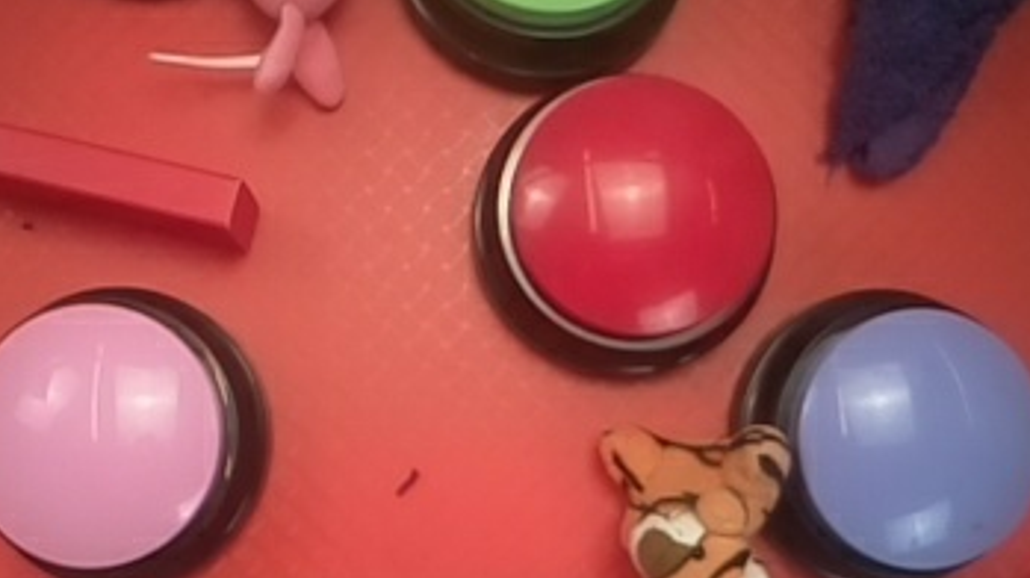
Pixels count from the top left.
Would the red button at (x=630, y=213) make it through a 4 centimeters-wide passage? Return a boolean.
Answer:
false
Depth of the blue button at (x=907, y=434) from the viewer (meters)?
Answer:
Looks like 0.267 meters.
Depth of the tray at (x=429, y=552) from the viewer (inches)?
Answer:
Its depth is about 11.4 inches.
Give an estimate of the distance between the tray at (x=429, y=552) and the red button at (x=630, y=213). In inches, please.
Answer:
That's roughly 4.5 inches.
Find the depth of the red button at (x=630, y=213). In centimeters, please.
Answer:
26.6 centimeters.
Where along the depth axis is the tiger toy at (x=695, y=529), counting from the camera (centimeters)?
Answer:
It's roughly 26.6 centimeters from the lens.
